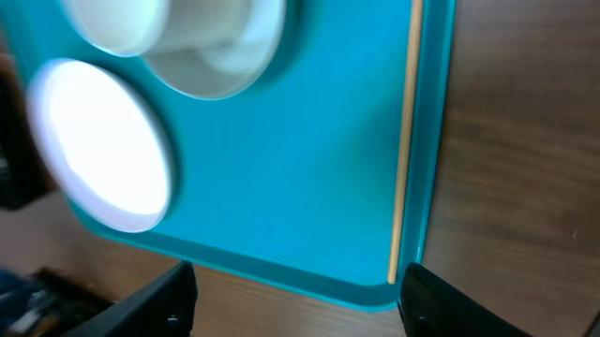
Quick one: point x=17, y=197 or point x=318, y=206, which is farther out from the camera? point x=17, y=197
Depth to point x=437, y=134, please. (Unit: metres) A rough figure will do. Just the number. 0.19
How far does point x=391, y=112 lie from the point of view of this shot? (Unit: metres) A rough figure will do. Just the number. 0.20
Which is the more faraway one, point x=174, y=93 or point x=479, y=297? point x=174, y=93
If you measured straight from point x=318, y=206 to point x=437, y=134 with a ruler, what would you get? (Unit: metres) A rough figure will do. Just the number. 0.11
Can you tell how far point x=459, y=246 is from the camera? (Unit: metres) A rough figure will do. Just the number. 0.22
